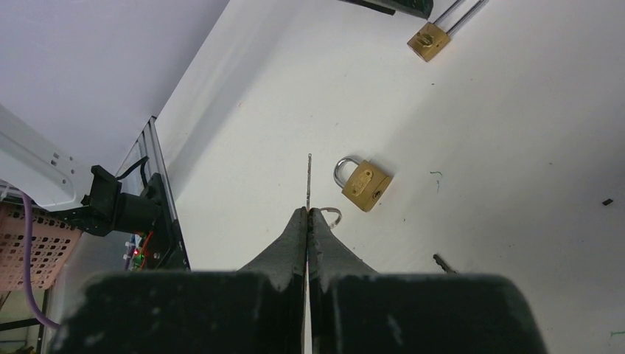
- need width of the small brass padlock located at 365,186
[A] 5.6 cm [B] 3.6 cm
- B
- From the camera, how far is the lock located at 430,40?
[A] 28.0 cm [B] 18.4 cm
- A
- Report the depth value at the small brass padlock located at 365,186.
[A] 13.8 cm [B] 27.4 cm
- B
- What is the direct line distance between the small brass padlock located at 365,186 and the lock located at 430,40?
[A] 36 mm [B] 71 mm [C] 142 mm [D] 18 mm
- C
